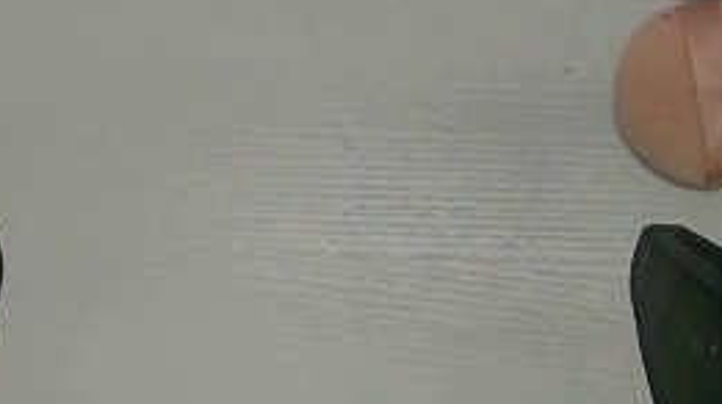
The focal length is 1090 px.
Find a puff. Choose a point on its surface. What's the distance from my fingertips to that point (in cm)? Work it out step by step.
Where the fingertips would meet: pixel (315, 243), depth ~ 14.9 cm
Puff: pixel (712, 92), depth ~ 33.1 cm
Forward = object depth - fingertip depth = 33.1 - 14.9 = 18.2 cm
Right of the fingertips ~ 11.5 cm
Down from the fingertips ~ -2.5 cm
Straight-line distance = sqrt(forward**2 + right**2 + down**2) = sqrt(18.2**2 + 11.5**2 + (-2.5)**2) = 21.7 cm
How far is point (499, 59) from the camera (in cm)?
35.4
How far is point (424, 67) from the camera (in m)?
0.357
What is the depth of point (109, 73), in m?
0.372
